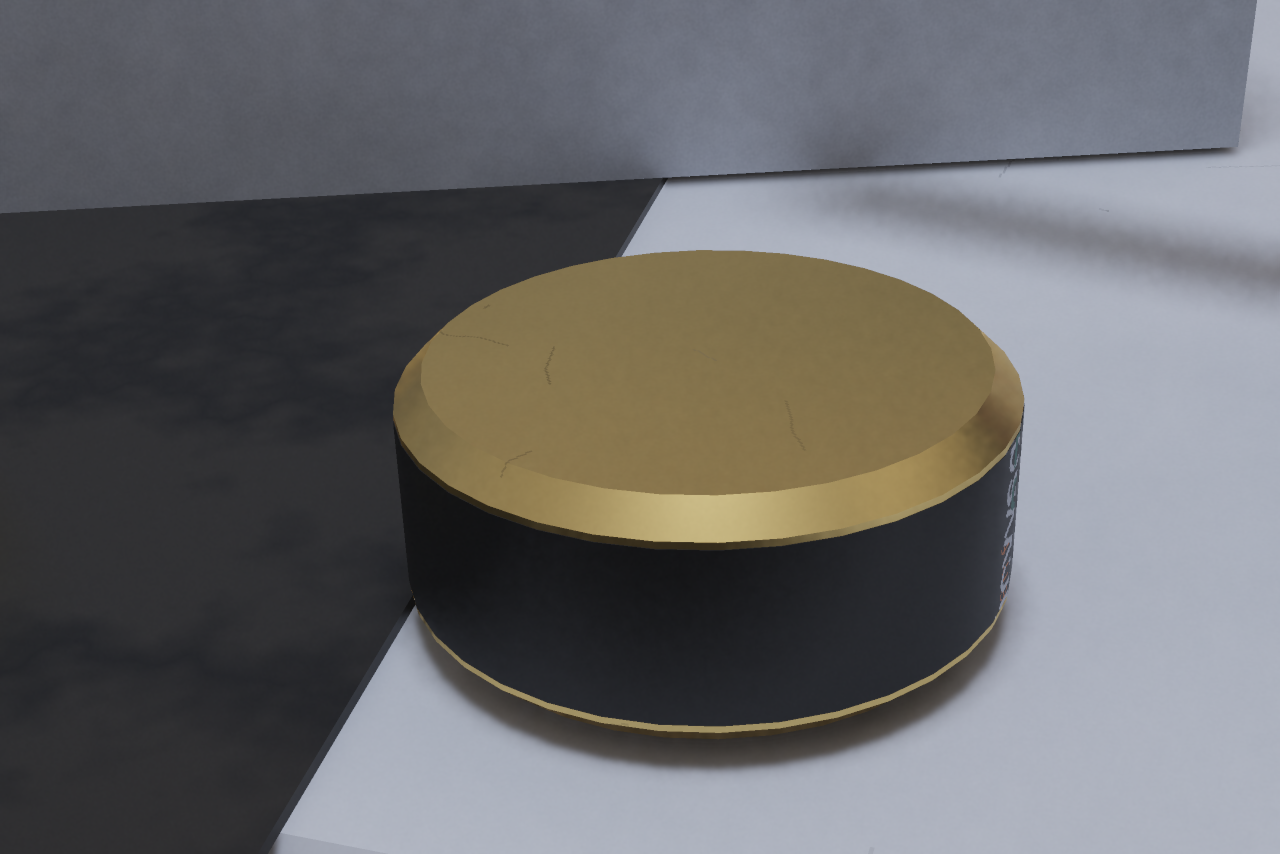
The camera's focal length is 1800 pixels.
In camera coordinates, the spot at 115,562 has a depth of 10.5 inches.
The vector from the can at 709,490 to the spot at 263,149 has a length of 8.8 inches.
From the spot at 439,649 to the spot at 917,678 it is 2.6 inches.
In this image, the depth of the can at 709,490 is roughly 8.3 inches.
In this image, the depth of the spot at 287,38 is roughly 15.4 inches.
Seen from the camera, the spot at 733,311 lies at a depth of 10.1 inches.
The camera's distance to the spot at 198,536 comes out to 10.8 inches.
